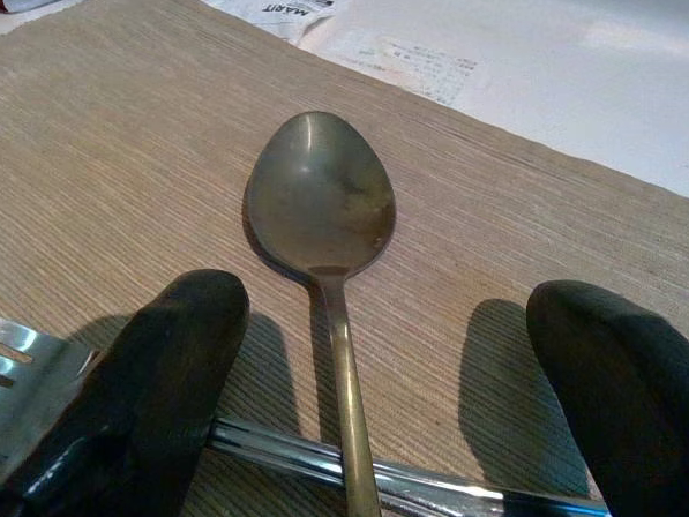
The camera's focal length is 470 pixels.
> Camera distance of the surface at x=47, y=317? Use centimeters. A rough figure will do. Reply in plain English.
The surface at x=47, y=317 sits 12 cm from the camera.
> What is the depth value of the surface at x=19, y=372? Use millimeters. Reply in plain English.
Along the camera's viewing axis, the surface at x=19, y=372 is 111 mm out.
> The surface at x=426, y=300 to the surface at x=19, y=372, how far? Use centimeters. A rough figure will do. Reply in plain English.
The vector from the surface at x=426, y=300 to the surface at x=19, y=372 has a length of 10 cm.
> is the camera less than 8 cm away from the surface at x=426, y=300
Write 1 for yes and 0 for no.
0
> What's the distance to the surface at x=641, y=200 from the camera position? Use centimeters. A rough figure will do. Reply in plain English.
The depth of the surface at x=641, y=200 is 14 cm.
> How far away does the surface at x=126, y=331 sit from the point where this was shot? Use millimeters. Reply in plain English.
The distance from the camera to the surface at x=126, y=331 is 71 mm.
